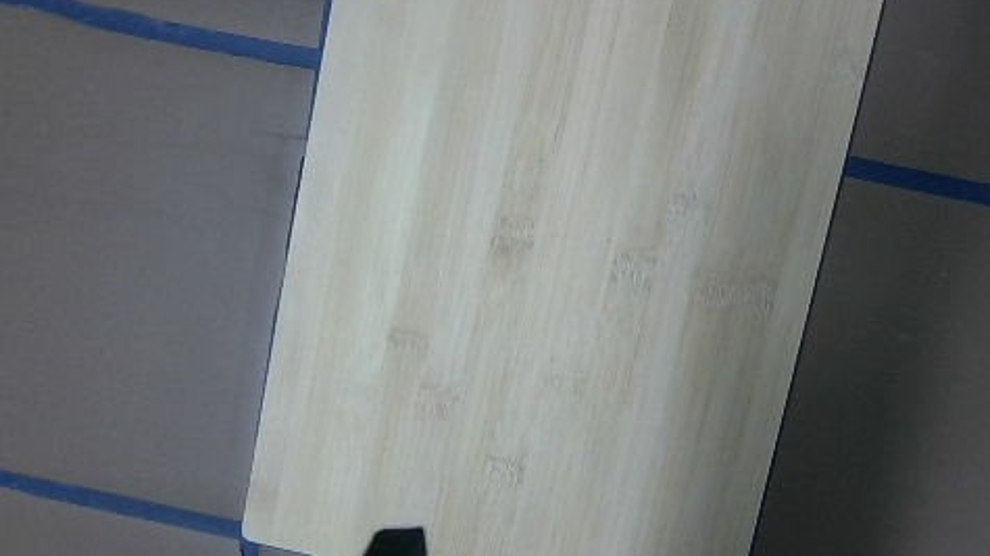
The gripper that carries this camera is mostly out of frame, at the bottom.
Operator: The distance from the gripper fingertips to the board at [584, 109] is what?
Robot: around 29.9 cm
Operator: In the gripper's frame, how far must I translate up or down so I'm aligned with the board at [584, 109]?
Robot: 7.0 cm up
